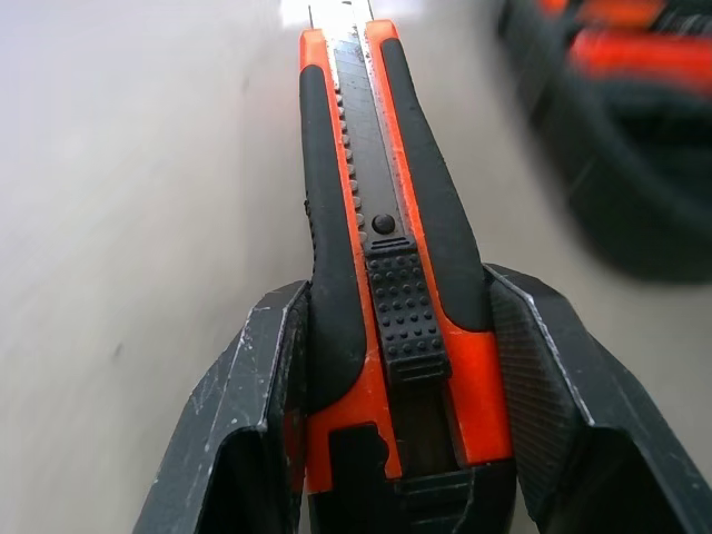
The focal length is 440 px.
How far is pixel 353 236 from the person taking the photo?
9.7 cm

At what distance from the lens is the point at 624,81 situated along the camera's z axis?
0.383ft

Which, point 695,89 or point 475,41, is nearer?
point 695,89

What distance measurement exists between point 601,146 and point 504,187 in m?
0.025

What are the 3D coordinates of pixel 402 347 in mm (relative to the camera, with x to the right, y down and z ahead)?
(9, 15, 83)

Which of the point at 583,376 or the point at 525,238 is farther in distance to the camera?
the point at 525,238

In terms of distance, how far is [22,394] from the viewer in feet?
0.307

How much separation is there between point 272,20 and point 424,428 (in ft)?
0.449

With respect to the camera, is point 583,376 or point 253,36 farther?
point 253,36

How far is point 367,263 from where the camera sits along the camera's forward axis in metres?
0.093

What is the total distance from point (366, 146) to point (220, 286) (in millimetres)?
49

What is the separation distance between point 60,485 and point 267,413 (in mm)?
57

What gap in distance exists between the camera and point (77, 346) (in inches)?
3.91

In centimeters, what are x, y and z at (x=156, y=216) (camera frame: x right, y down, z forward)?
(-5.1, -1.4, 11.4)

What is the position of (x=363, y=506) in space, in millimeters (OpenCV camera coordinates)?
(1, 41, 75)

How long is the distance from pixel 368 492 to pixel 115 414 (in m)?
0.056

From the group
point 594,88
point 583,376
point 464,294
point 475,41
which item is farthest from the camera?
point 475,41

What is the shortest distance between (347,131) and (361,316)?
2.03 inches

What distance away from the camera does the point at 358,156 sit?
0.109 metres

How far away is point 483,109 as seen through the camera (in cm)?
13.1

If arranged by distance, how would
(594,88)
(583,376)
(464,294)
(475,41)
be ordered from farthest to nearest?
1. (475,41)
2. (594,88)
3. (464,294)
4. (583,376)

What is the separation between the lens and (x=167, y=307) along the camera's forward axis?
10.2 centimetres

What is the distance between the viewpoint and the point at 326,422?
8.0 centimetres
